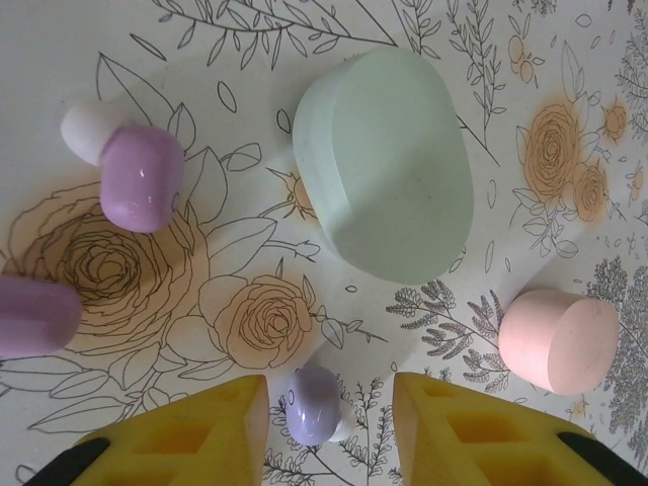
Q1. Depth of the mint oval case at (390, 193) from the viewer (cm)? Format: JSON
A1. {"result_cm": 9.1}

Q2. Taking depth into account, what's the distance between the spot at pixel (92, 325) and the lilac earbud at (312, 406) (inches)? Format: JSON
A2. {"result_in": 2.4}

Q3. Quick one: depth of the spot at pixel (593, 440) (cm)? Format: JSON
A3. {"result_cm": 6.2}

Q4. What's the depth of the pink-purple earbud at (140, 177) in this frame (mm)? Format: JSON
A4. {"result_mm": 74}

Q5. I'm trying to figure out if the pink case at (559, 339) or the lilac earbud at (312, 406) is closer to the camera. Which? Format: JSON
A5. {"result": "lilac earbud"}

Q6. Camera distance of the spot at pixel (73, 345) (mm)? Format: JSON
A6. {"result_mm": 85}

